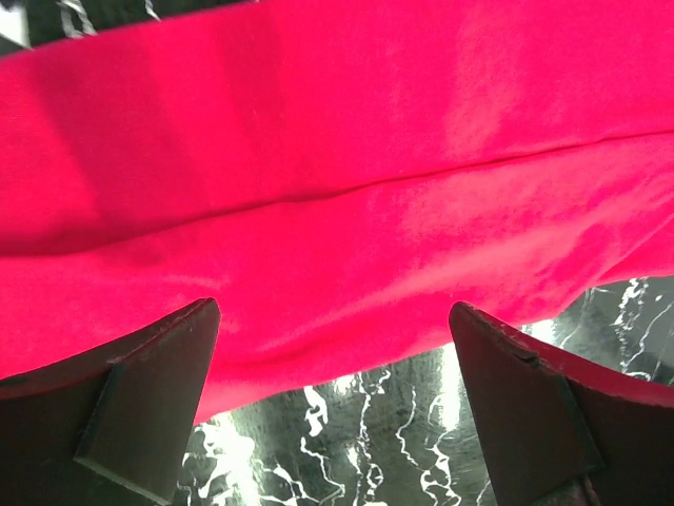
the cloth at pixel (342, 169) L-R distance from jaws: right: 0.3 cm
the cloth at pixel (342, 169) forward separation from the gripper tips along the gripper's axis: 6.3 cm
